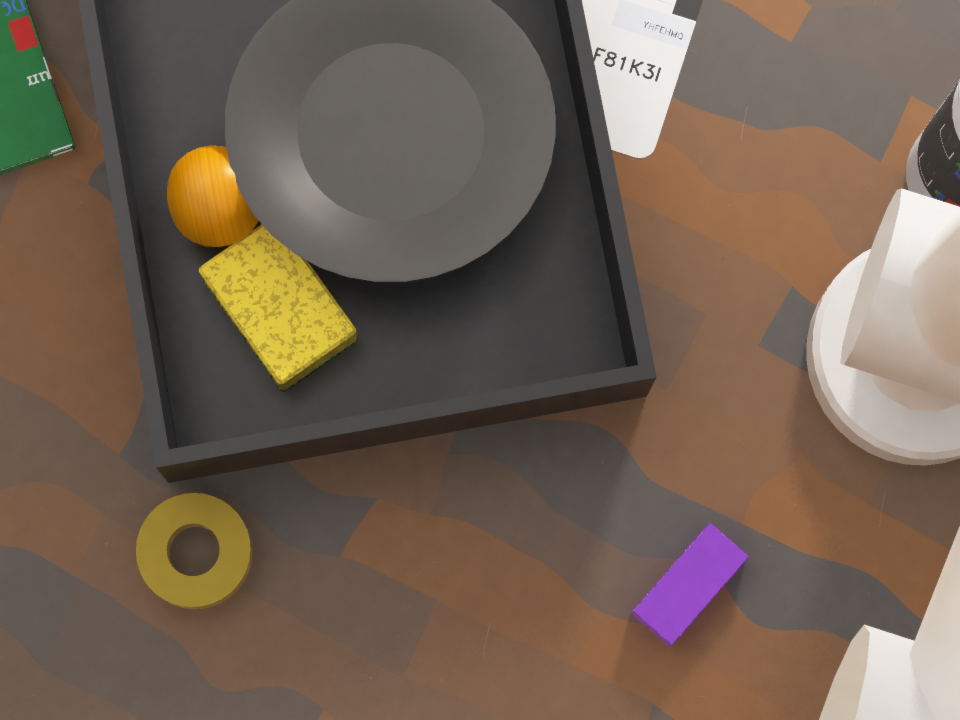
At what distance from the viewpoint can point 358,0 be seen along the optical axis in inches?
63.27

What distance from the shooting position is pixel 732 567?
158.0 cm

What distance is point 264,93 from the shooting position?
159.3 centimetres

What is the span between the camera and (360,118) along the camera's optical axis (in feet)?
5.246

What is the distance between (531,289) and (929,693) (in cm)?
66.3

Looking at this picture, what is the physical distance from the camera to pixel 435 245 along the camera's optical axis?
1571mm

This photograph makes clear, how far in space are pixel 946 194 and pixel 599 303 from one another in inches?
8.77

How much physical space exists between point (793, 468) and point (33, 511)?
469 mm

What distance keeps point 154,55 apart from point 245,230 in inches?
5.61

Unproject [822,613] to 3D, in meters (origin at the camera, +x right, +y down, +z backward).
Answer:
(0.210, 0.155, -1.598)

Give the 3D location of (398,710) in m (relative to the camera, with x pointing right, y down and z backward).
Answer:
(-0.049, 0.213, -1.584)

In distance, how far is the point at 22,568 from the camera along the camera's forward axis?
1594 millimetres

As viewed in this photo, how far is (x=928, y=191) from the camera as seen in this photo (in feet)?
5.253

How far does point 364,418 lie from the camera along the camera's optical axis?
1537mm
